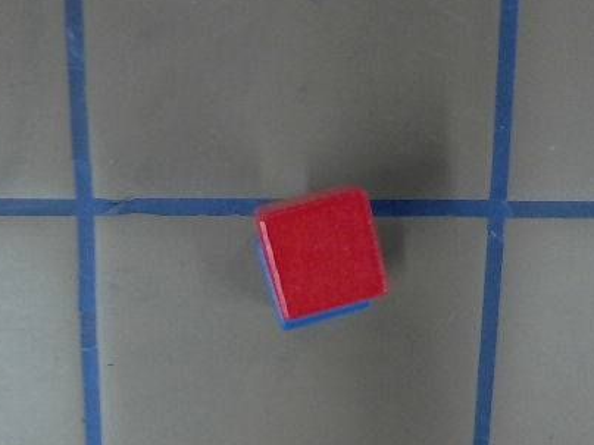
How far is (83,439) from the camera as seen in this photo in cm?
40.0

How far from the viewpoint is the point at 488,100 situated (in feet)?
1.305

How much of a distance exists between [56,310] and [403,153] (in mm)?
222

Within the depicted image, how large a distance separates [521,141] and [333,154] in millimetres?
108

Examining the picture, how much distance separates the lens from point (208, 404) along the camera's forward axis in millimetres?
404

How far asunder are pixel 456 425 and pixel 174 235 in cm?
20.8

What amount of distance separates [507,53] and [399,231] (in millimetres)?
115

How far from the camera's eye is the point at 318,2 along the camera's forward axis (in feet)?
1.258

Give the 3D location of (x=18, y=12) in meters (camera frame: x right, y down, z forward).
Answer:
(-0.153, -0.115, 0.370)

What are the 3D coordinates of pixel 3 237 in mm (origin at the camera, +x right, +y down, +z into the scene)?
(-170, 8, 382)

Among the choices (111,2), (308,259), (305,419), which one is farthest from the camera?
(305,419)

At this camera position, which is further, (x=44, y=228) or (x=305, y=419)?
(x=305, y=419)

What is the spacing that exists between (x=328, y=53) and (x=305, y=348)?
171 mm

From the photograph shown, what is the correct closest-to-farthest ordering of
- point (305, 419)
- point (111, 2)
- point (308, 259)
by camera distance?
point (308, 259) → point (111, 2) → point (305, 419)

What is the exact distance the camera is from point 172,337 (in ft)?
1.304

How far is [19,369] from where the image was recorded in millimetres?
392

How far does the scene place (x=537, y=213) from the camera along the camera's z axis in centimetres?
40.7

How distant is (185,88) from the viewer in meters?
0.382

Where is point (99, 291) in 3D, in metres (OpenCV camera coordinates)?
(-0.116, 0.040, 0.391)

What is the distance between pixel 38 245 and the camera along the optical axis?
1.262ft

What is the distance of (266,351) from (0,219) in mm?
174

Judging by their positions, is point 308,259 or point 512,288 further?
point 512,288

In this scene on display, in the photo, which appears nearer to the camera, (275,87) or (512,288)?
(275,87)
